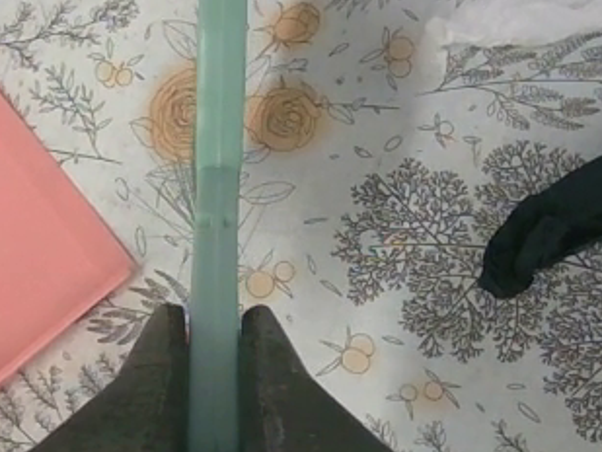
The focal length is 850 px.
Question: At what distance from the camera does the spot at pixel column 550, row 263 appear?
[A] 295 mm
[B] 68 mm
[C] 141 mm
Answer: [A] 295 mm

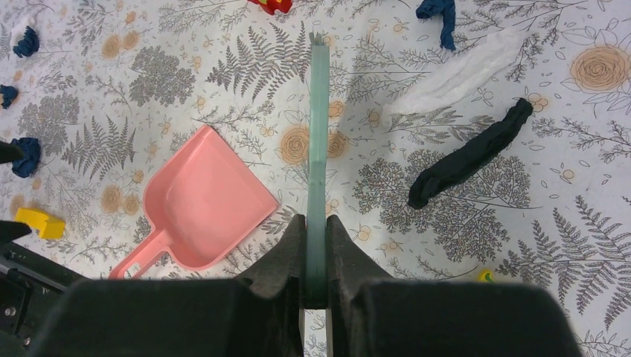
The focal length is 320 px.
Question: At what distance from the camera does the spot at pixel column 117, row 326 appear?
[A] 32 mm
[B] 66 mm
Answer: [A] 32 mm

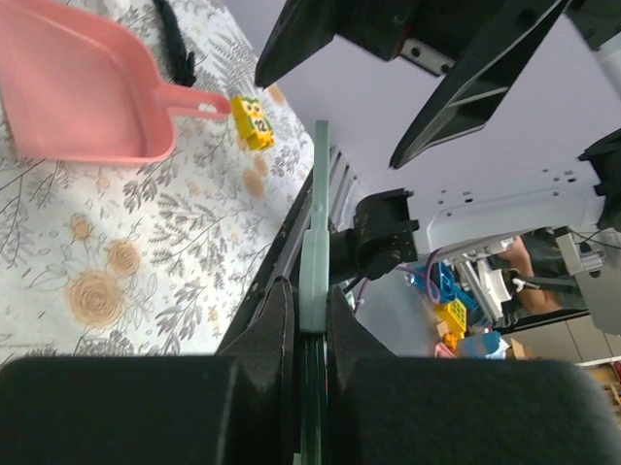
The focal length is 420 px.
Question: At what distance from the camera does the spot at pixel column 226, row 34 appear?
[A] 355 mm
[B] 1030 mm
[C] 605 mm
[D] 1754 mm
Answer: [C] 605 mm

